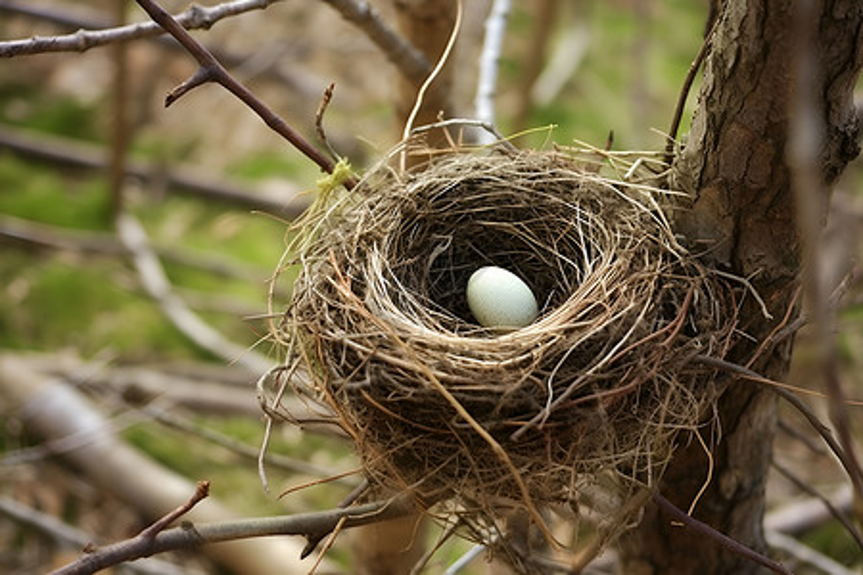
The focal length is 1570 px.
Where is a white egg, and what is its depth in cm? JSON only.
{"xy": [501, 299], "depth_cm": 50.0}
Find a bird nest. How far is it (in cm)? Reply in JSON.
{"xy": [524, 376], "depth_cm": 41.4}
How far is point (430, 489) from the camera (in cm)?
42.6
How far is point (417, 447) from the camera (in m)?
0.42
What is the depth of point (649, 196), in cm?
45.3
